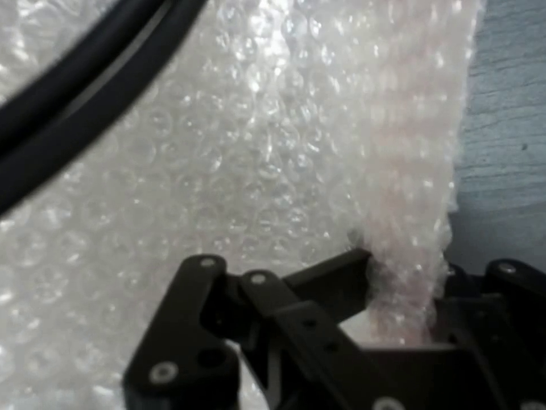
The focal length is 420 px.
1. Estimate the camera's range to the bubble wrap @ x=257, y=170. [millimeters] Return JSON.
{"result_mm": 179}
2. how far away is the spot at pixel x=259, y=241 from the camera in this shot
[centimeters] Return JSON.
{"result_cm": 18.3}
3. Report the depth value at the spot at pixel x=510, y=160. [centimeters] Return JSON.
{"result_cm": 18.9}
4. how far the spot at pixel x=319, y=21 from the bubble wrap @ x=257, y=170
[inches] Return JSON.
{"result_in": 2.6}
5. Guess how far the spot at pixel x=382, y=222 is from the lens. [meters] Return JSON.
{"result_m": 0.159}
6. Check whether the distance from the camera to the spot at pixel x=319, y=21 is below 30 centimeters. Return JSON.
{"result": true}
